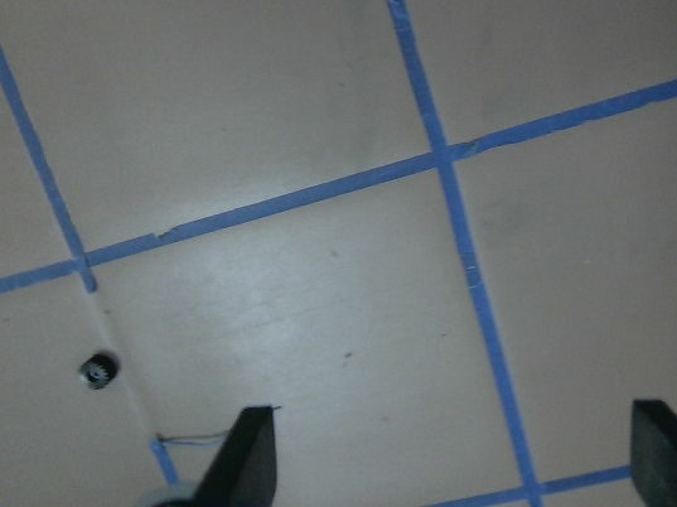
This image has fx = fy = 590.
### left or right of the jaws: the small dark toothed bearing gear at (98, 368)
Left

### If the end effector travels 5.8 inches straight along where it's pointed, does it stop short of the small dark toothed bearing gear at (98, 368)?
Yes

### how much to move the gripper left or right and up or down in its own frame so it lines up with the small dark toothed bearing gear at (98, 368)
8.7 inches left and 3.2 inches down

